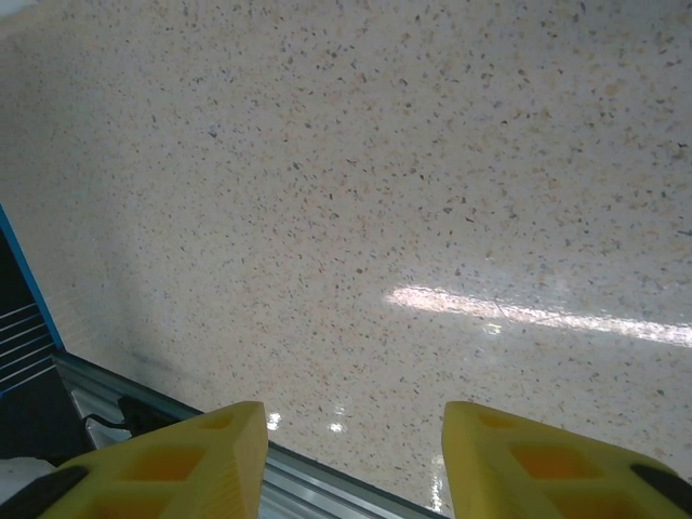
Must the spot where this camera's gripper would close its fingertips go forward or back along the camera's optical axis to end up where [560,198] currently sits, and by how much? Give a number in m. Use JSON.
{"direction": "forward", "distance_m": 0.089}

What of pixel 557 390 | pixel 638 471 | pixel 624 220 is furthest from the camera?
pixel 557 390

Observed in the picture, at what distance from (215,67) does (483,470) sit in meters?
0.267

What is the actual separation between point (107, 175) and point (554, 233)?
14.53 inches

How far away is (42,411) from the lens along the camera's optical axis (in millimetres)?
681

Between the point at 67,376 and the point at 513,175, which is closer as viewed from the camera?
the point at 513,175

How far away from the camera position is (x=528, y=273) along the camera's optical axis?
0.202m

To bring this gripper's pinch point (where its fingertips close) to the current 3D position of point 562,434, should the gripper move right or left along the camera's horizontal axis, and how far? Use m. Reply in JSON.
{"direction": "right", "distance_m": 0.035}

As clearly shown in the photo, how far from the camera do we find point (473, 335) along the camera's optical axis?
232mm

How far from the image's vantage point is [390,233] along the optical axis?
9.30 inches

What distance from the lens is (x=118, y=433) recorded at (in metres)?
0.631

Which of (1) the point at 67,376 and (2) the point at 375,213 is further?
(1) the point at 67,376

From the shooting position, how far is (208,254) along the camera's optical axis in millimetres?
339

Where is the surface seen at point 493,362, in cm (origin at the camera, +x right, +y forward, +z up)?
(8.0, 23.2, -5.4)

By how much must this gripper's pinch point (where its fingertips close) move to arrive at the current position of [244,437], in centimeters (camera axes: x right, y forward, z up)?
(-2.0, -1.6, 0.3)

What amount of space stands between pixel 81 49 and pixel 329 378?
320mm

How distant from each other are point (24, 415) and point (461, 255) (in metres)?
0.762

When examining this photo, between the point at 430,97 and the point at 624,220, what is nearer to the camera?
the point at 624,220

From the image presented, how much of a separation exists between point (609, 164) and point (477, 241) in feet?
0.214

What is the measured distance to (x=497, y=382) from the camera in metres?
0.234

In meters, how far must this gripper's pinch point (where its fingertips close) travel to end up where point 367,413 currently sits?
0.226

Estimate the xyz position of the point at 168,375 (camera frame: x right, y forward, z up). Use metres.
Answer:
(-0.199, 0.467, -0.124)

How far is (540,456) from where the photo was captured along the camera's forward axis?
0.070 meters

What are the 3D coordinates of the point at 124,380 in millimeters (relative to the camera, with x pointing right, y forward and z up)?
(-293, 552, -153)

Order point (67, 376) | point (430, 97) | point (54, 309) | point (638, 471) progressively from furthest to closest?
1. point (67, 376)
2. point (54, 309)
3. point (430, 97)
4. point (638, 471)

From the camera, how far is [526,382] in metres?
0.225

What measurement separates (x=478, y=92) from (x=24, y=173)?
1.694 feet
